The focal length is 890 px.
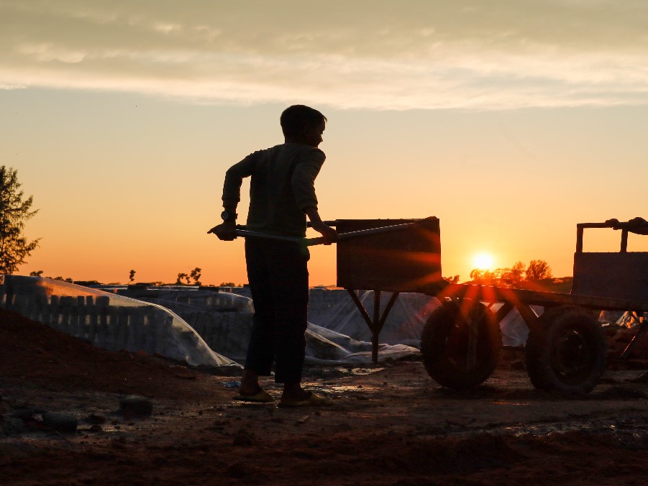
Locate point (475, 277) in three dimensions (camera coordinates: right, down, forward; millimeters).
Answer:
(3083, 709, 17922)

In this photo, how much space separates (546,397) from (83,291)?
8509 mm

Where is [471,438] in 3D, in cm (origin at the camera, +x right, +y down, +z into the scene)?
(71, 95, 426)

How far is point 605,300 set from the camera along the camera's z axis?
7216mm

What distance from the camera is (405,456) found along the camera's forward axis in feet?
13.0

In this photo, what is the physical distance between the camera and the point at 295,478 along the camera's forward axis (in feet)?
11.9

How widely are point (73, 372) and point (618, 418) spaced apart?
160 inches

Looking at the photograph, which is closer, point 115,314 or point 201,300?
point 115,314

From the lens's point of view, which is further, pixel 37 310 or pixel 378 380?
pixel 37 310

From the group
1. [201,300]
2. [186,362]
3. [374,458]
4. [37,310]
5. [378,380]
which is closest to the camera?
[374,458]

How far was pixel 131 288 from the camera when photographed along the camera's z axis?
19865 millimetres

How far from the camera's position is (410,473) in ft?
12.5

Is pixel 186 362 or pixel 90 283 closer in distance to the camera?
pixel 186 362

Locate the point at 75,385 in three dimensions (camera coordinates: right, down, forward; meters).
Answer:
(-1.79, 1.03, 6.47)

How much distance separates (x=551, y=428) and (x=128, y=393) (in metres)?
3.06

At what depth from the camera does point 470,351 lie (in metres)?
6.81

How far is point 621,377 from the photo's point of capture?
889 cm

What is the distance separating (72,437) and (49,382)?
214cm

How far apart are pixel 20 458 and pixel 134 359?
15.7ft

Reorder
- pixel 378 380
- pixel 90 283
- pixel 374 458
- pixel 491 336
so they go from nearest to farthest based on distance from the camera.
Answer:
pixel 374 458, pixel 491 336, pixel 378 380, pixel 90 283

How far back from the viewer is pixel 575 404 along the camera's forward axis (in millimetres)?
6097

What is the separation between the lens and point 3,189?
139 ft

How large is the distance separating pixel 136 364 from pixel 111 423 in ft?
10.4
